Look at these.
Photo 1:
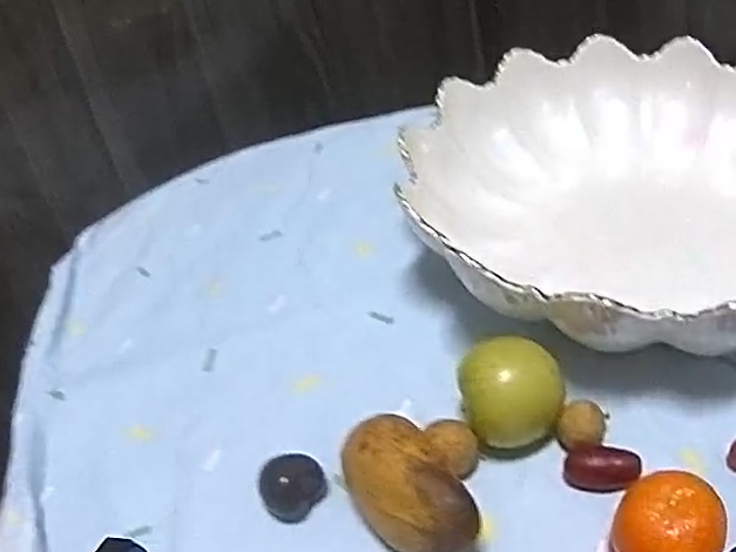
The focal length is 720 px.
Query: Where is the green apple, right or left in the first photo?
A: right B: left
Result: A
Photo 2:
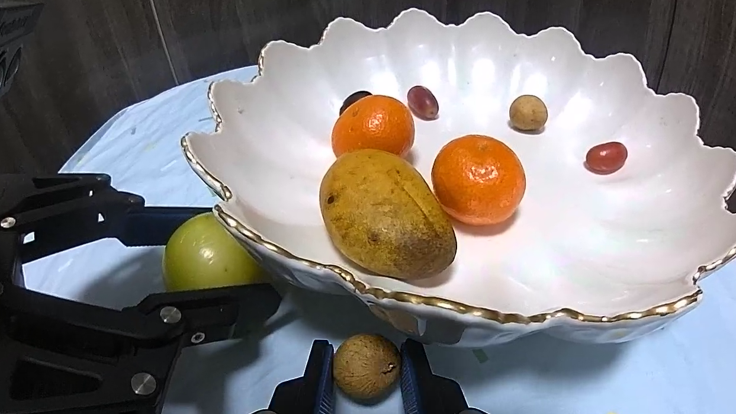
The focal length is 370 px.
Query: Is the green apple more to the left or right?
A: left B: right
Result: A
